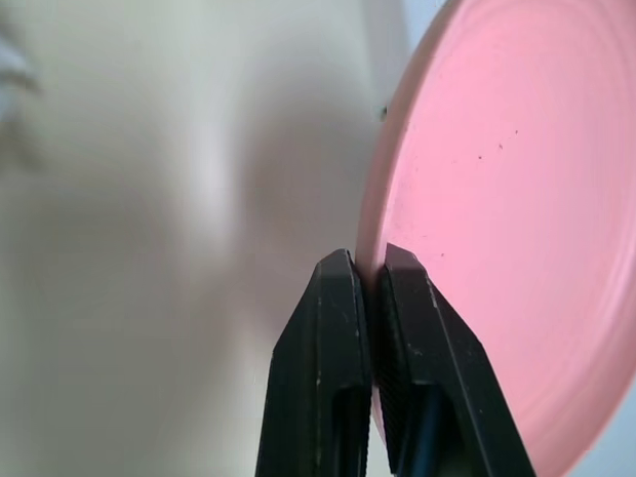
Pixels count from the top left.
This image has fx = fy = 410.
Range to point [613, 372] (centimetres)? 19 cm.
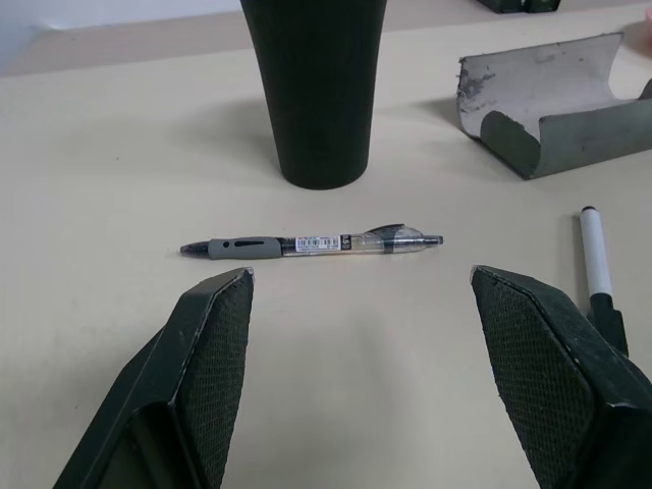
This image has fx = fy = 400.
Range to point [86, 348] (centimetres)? 18 cm.
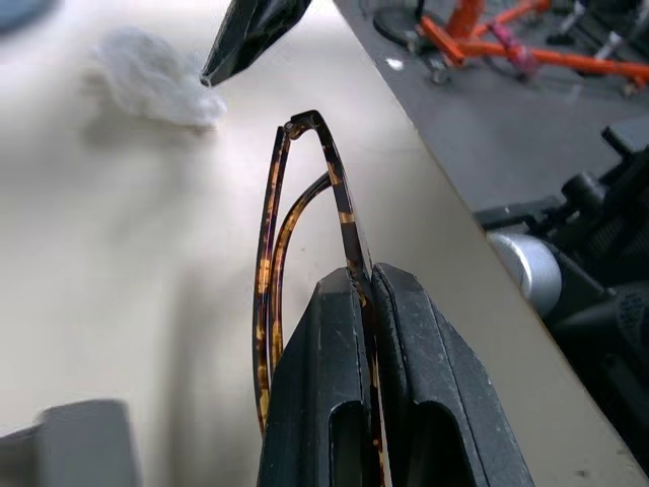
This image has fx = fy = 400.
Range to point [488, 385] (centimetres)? 6 cm.
